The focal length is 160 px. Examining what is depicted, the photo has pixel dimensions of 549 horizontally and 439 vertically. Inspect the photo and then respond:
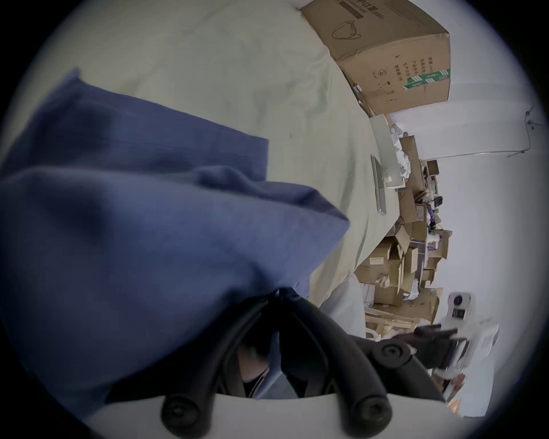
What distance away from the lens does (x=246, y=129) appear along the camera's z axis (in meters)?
0.106

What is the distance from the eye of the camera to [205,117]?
0.085 meters

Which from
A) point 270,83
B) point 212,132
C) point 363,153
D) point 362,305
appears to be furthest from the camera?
point 363,153

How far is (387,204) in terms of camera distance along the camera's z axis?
445 mm

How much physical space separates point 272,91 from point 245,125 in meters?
0.065

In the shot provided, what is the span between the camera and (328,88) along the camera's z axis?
0.228 metres

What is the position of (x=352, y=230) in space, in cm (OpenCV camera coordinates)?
(11.3, 1.5, 21.9)

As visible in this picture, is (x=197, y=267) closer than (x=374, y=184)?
Yes

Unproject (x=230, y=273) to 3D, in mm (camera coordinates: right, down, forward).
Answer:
(-24, 28, 82)

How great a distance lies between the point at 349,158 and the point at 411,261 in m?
1.190

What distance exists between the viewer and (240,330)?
63 mm

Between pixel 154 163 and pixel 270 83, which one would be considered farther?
pixel 270 83

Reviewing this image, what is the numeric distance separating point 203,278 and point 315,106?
0.230 m

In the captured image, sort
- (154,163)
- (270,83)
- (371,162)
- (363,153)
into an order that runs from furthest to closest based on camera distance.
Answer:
1. (371,162)
2. (363,153)
3. (270,83)
4. (154,163)

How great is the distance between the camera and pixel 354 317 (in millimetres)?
200

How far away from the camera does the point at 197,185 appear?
0.248ft

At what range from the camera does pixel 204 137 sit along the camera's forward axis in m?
0.081

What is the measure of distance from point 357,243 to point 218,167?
0.226 m

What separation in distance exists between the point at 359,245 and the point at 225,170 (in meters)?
0.235

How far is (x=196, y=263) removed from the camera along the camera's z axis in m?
0.071

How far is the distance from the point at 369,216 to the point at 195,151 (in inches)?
12.24

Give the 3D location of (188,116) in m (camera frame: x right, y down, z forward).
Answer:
(-0.051, -0.062, 0.075)

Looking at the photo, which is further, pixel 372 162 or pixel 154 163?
pixel 372 162
